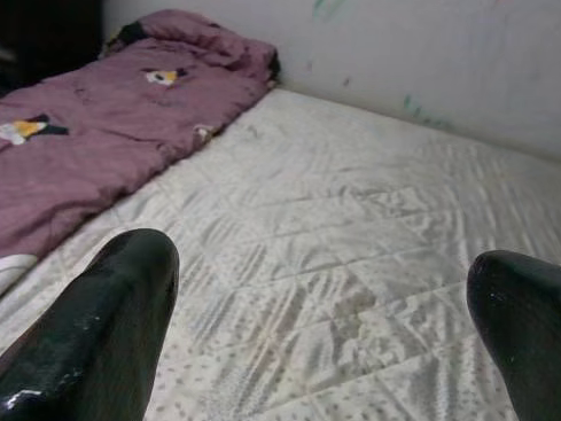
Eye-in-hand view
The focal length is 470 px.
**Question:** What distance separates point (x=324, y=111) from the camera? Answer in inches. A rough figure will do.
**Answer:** 50in

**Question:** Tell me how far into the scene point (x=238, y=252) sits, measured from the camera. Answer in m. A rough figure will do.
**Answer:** 0.69m

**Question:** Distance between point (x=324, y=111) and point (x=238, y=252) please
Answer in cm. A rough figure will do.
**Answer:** 68cm

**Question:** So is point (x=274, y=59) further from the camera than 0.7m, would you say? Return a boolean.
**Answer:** true

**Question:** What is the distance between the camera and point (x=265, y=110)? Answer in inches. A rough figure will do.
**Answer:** 47in

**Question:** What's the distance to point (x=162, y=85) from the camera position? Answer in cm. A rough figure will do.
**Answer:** 114cm

